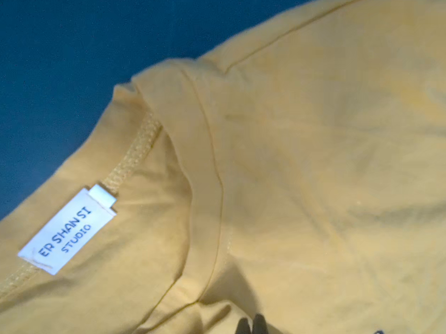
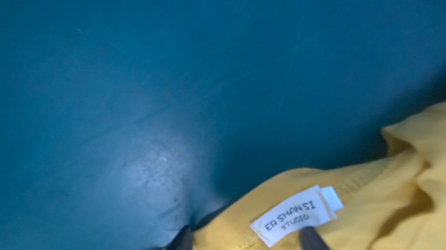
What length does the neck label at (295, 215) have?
Approx. 4.3 cm
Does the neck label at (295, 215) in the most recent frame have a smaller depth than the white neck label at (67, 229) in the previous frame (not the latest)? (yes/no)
Yes
